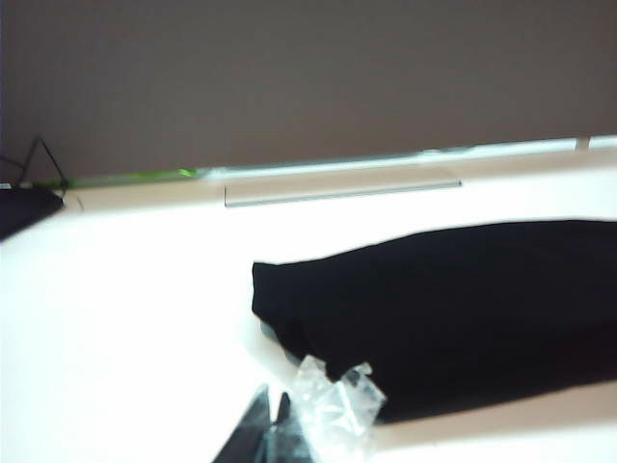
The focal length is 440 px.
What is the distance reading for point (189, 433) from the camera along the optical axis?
11.26 inches

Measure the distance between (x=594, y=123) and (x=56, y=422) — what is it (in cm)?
93.7

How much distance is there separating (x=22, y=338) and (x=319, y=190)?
1.410 ft

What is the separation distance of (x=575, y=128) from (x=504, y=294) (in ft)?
1.969

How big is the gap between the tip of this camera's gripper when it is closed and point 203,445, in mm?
216

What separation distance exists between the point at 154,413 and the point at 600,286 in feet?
1.244

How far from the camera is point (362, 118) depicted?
29.20 inches

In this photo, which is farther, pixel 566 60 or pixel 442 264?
pixel 566 60

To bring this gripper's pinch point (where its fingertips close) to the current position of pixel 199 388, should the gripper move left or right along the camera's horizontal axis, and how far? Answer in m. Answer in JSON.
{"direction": "left", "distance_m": 0.077}

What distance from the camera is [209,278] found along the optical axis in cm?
45.8

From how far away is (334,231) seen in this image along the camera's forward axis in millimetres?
553

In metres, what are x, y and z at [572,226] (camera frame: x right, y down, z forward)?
(0.285, -0.007, 0.491)

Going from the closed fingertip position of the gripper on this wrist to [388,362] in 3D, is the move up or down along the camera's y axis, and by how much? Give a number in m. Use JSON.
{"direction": "down", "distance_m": 0.056}

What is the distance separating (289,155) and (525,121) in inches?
17.10

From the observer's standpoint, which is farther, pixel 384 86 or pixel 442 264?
pixel 384 86

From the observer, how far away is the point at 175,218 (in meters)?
0.600

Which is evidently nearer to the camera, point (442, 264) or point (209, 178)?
point (442, 264)

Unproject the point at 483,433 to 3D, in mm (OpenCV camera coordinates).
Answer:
(107, 128, 281)

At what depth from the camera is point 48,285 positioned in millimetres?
452

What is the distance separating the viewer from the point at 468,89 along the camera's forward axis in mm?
750

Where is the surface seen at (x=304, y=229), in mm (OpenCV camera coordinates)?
(-16, -5, 561)

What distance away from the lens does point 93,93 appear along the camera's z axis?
65.1cm

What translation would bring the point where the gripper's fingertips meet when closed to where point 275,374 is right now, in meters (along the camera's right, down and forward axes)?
(-0.022, 0.070, 0.237)

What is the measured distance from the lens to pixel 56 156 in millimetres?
686

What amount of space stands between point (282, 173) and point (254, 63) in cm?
18.6
